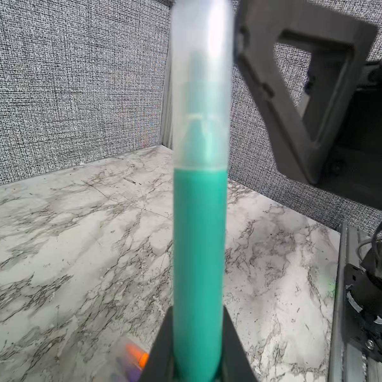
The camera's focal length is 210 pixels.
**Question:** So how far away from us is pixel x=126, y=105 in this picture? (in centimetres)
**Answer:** about 74.5 centimetres

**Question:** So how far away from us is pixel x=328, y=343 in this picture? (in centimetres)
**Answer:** about 32.9 centimetres

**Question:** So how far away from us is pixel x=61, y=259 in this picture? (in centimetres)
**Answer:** about 36.4 centimetres

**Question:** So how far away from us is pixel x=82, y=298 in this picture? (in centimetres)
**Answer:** about 31.7 centimetres

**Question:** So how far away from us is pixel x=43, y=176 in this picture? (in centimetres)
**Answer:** about 54.9 centimetres

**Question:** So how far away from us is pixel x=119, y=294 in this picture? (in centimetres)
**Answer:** about 33.3 centimetres

